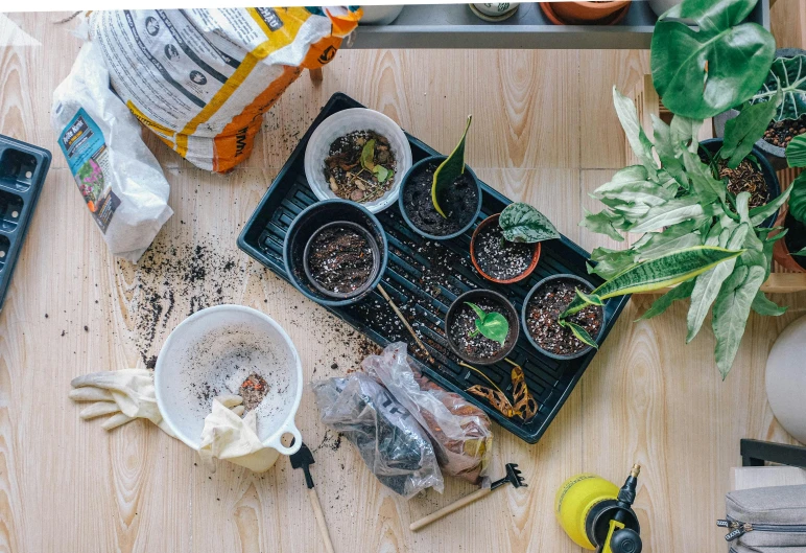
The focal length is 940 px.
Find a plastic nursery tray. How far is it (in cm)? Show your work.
Position in the image: (432, 287)
Opposite edges: (269, 187), (576, 382)
Size in pixels = √((576 − 269)² + (382 − 187)²) = 364 px
Real size ≈ 53.0 cm
Depth = focal length × real size / size in pixels = 940 × 53.0 / 364 = 136.9 cm
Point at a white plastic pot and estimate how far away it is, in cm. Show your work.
Position in the image: (223, 372)
Opposite edges: (159, 358), (301, 387)
Size in pixels = √((301 − 159)² + (387 − 358)²) = 145 px
Real size ≈ 21.3 cm
Depth = focal length × real size / size in pixels = 940 × 21.3 / 145 = 138.1 cm
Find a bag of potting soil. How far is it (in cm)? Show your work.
Position in the image: (214, 68)
Opposite edges: (114, 87), (354, 28)
Size in pixels = √((354 − 114)² + (87 − 28)²) = 247 px
Real size ≈ 32.9 cm
Depth = focal length × real size / size in pixels = 940 × 32.9 / 247 = 125.2 cm
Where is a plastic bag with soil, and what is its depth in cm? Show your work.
Position in the image: (437, 414)
Opposite edges: (382, 353), (487, 467)
Size in pixels = √((487 − 382)² + (467 − 353)²) = 155 px
Real size ≈ 21.9 cm
Depth = focal length × real size / size in pixels = 940 × 21.9 / 155 = 132.8 cm
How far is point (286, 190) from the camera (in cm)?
139.1
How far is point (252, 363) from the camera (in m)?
1.413
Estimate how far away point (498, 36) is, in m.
1.274
